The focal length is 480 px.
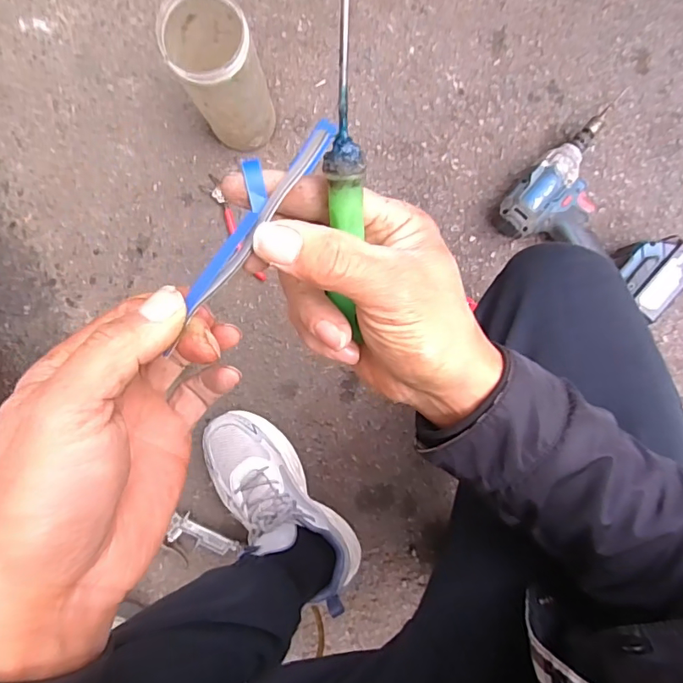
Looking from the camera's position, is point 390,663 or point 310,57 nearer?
point 390,663

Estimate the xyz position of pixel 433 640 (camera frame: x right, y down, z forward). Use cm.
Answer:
(6.8, 21.9, 34.1)

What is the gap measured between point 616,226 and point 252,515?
617mm

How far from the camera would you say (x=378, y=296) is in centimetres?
20.9

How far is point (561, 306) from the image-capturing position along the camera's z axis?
399mm

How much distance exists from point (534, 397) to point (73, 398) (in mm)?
209

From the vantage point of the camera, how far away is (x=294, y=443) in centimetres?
68.0

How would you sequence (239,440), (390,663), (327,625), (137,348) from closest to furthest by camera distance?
1. (137,348)
2. (390,663)
3. (239,440)
4. (327,625)

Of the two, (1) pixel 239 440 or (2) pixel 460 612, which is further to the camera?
(1) pixel 239 440

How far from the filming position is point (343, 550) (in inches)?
23.93

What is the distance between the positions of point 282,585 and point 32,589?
376 millimetres

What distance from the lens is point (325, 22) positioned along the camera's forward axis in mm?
648

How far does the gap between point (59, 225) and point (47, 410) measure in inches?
23.39

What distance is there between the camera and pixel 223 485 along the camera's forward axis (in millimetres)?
624

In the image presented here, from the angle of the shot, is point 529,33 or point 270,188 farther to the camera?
point 529,33

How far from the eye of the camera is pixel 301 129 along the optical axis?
2.160 ft

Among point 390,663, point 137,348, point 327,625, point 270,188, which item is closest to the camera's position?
point 137,348

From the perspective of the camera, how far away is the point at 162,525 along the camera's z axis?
216 millimetres

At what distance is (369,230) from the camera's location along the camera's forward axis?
0.23m

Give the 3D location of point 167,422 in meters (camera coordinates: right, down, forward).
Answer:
(-0.087, 0.042, 0.243)

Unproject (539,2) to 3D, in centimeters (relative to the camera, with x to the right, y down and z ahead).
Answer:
(25.8, -43.9, 63.9)

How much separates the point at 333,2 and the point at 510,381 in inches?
24.48

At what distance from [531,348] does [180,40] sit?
46.1cm
